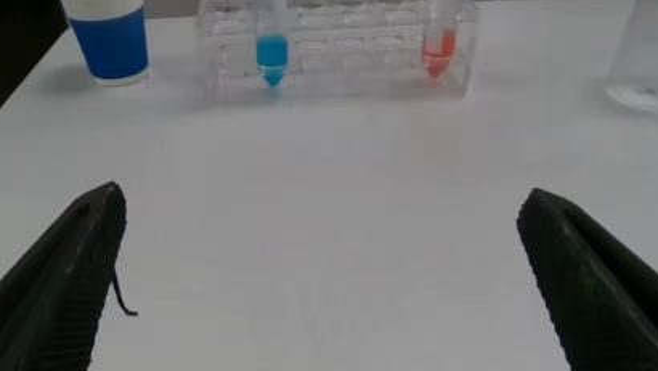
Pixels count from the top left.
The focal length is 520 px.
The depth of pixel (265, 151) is 16 inches.
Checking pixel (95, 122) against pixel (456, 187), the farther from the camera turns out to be pixel (95, 122).
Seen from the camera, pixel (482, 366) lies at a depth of 10 inches.
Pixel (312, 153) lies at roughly 16 inches from the camera.
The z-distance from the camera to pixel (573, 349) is 4 inches.
